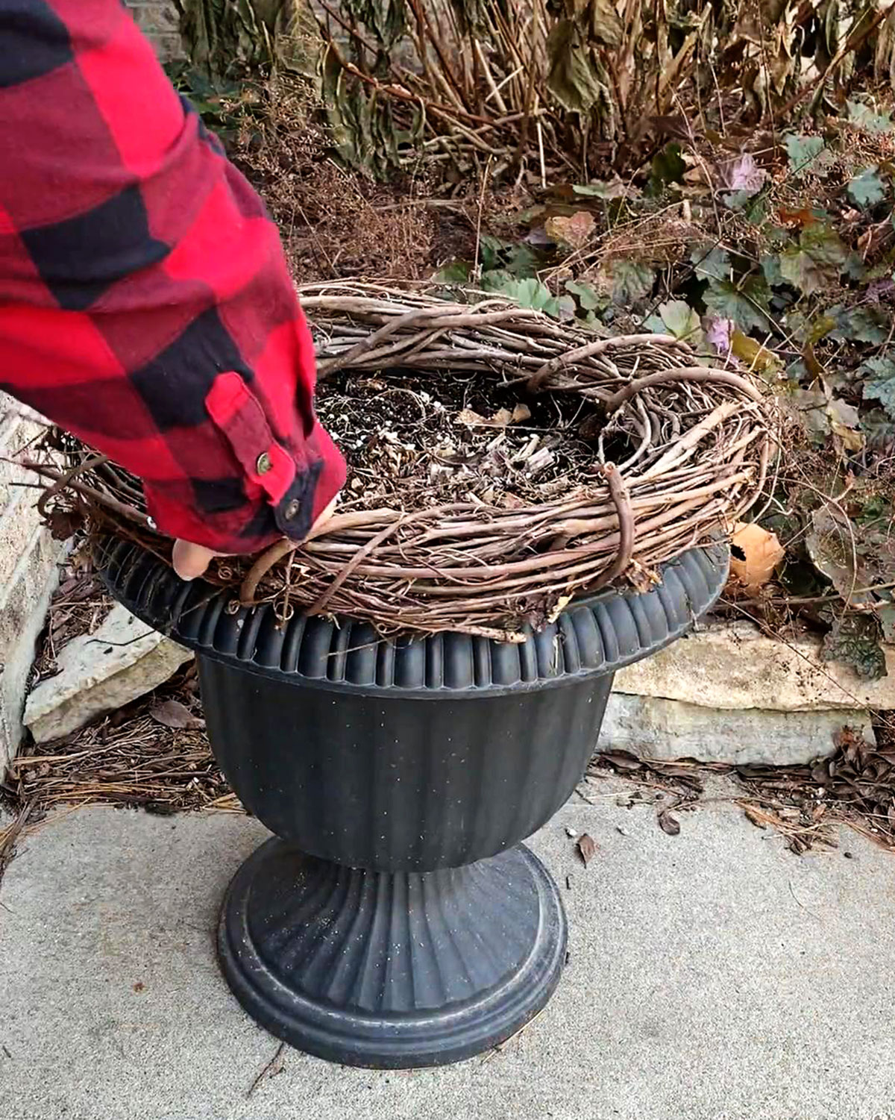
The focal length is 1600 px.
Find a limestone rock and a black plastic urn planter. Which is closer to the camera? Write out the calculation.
Limestone rock: at (723, 733), depth ≈ 141.6 cm
Black plastic urn planter: at (402, 805), depth ≈ 100.8 cm
Compare the depths: 100.8 < 141.6
Closer to the camera: black plastic urn planter
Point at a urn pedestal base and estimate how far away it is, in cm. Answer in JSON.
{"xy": [390, 956], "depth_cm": 114.8}
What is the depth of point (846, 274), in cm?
154.0
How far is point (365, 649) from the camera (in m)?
0.895
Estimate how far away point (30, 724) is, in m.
1.370
